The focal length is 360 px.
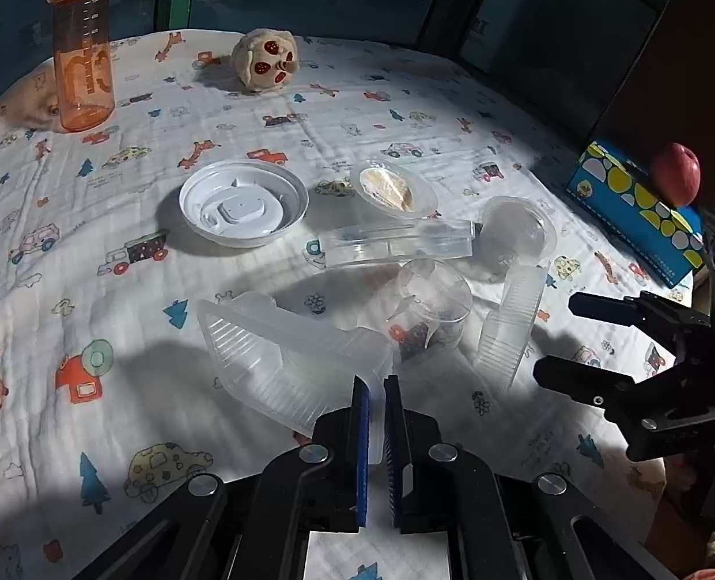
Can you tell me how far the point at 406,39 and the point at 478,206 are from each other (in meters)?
0.615

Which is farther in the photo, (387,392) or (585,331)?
(585,331)

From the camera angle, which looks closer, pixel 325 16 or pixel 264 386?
pixel 264 386

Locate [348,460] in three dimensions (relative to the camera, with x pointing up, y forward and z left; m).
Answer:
(-0.040, 0.077, 0.002)

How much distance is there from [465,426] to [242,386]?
125 mm

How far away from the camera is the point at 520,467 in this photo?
0.580 feet

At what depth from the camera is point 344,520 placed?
6.3cm

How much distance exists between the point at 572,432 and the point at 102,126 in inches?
20.85

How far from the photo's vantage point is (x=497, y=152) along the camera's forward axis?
1.427 feet

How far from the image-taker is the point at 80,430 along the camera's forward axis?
13.4 cm

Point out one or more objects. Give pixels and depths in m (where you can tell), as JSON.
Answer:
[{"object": "clear container", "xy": [280, 354]}, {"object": "worktop", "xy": [84, 262], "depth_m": 0.193}]

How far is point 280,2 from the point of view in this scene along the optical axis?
0.448 meters

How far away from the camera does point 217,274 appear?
21.6 cm

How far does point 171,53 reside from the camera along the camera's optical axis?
14.65 inches

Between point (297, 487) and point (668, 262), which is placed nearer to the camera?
point (297, 487)

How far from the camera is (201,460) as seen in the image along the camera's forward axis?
14.7cm

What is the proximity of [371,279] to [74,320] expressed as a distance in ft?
0.661

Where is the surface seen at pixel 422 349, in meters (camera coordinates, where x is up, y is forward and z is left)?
(-0.037, 0.215, -0.040)
